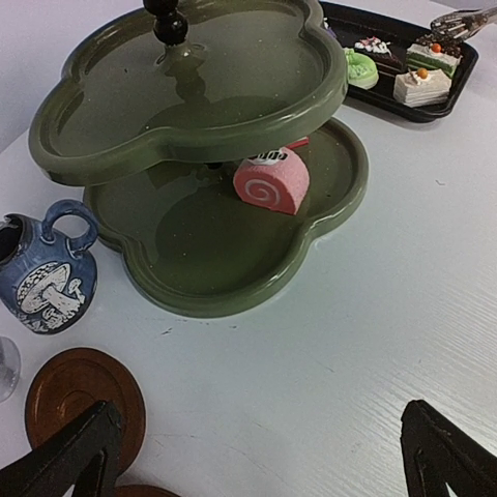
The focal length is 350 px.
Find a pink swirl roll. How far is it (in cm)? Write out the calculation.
Location: (271, 180)
Endpoints: (238, 166), (308, 188)
Size in pixels = √((308 − 238)² + (188 − 166)²) = 73 px
Real size ≈ 6.1 cm
Depth = focal length × real size / size in pixels = 350 × 6.1 / 73 = 29.2 cm
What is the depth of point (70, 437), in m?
0.068
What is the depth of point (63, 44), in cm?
44.5
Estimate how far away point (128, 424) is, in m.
0.219
